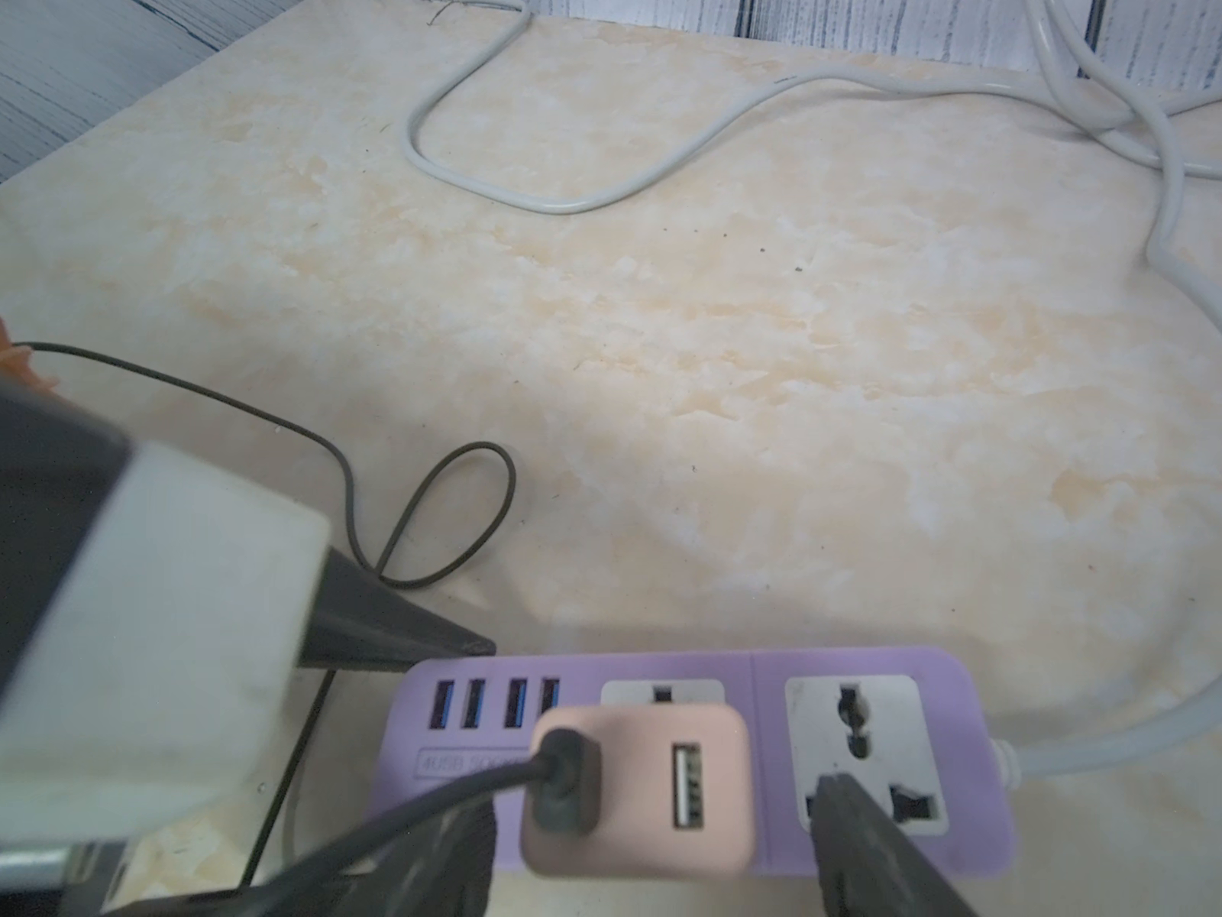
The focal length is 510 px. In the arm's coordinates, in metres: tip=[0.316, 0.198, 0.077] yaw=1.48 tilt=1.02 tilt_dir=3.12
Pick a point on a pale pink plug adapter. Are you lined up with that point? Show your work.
Pale pink plug adapter: pixel (677, 816)
Going straight down, the gripper lands at: (655, 774)
Gap right in the picture ≈ 0.005 m
Gap up in the picture ≈ -0.007 m
Picture right, in the arm's axes = (cos(yaw), sin(yaw)) = (cos(1.48), sin(1.48)) = (0.091, 0.996)
Picture up, in the arm's axes = (-sin(yaw), cos(yaw)) = (-0.996, 0.091)
Move = gap right × picture right + gap up × picture up = 0.005 × (0.091, 0.996) + (-0.007) × (-0.996, 0.091) = (0.007, 0.004) m
New position = tip + move = (0.316, 0.198) + (0.007, 0.004) = (0.323, 0.202) m
Length of the move = √(0.007² + 0.004²) = 0.008 m
Lined up (within 0.02 m)? 0.008 < 0.02, so yes
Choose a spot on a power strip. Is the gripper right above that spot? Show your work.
Power strip: pixel (876, 714)
Going straight down, the gripper lands at: (655, 774)
Gap right in the picture ≈ 0.048 m
Gap up in the picture ≈ 0.012 m
Picture right, in the arm's axes = (cos(yaw), sin(yaw)) = (cos(1.48), sin(1.48)) = (0.091, 0.996)
Picture up, in the arm's axes = (-sin(yaw), cos(yaw)) = (-0.996, 0.091)
Move = gap right × picture right + gap up × picture up = 0.048 × (0.091, 0.996) + 0.012 × (-0.996, 0.091) = (-0.008, 0.049) m
New position = tip + move = (0.316, 0.198) + (-0.008, 0.049) = (0.308, 0.247) m
Length of the move = √((-0.008)² + 0.049²) = 0.050 m
Lined up (within 0.02 m)? 0.050 ≥ 0.02, so no
